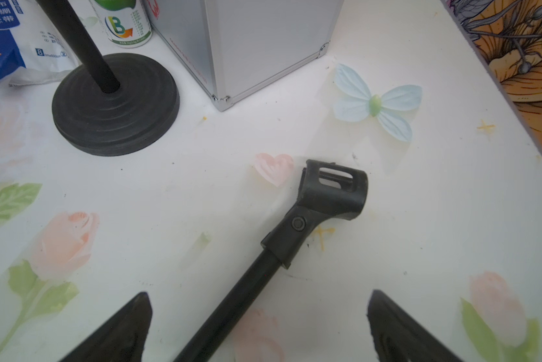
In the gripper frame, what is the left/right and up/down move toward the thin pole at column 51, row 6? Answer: left by 134 millimetres, then up by 116 millimetres
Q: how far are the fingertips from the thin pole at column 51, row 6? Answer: about 207 millimetres
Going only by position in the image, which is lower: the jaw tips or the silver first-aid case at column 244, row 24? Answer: the jaw tips
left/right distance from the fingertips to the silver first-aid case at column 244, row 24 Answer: left by 14 millimetres
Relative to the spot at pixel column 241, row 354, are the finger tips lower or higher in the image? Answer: higher
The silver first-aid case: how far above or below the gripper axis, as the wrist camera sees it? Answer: up by 110 millimetres
